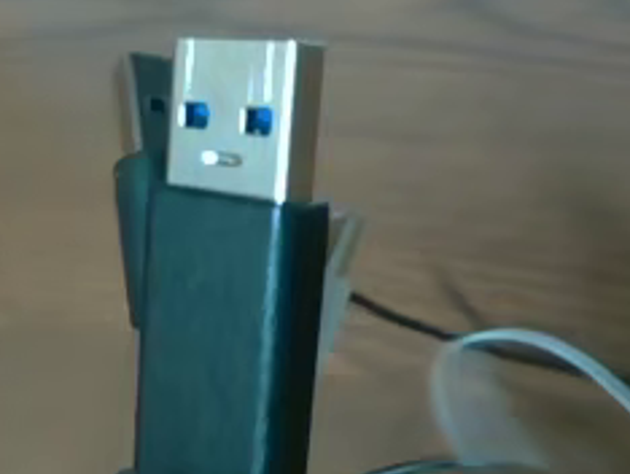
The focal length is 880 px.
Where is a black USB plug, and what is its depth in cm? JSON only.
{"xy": [238, 227], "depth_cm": 8.4}
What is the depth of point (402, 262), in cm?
45.9
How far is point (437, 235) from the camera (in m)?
0.461
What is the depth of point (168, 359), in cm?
8.6
